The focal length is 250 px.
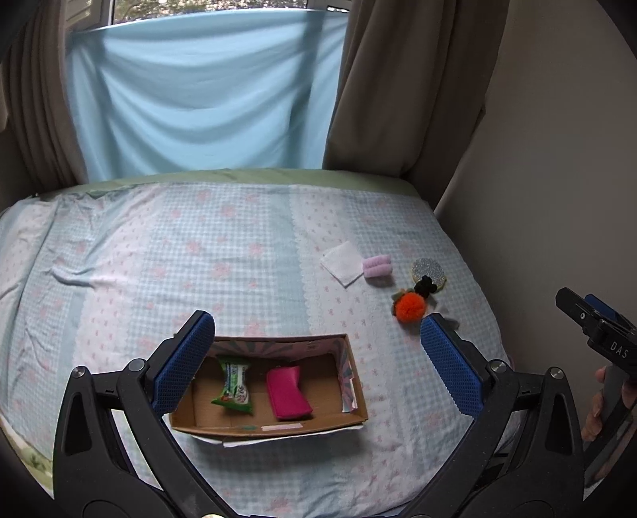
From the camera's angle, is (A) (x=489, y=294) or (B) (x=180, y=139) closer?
(A) (x=489, y=294)

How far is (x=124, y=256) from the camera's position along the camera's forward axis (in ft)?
1.75

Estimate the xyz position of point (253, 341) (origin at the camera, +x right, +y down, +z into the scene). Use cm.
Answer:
(-11.4, 16.8, 39.4)

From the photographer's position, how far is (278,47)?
0.71m

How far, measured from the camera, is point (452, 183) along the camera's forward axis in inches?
38.17

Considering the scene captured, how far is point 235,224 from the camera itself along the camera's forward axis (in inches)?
26.73

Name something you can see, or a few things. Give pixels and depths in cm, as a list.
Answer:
- orange pom-pom (410, 306): 53.1 cm
- lilac roll (378, 269): 60.8 cm
- white cloth square (343, 264): 65.0 cm
- blue checked sheet (199, 255): 58.9 cm
- light blue cloth (199, 100): 79.9 cm
- cardboard box (354, 414): 35.6 cm

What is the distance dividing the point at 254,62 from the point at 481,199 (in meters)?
1.04

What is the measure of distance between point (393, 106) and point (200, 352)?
90.9 cm

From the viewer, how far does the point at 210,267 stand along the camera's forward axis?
574 millimetres

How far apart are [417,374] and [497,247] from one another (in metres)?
0.59

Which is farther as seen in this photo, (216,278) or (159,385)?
(216,278)

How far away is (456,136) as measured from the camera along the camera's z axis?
2.730 ft

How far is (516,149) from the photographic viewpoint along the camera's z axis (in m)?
0.61

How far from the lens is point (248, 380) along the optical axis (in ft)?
1.37

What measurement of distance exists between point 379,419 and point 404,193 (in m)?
0.81

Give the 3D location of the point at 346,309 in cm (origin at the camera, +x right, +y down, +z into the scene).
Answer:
(6.4, 15.4, 56.9)

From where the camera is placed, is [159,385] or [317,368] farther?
[317,368]
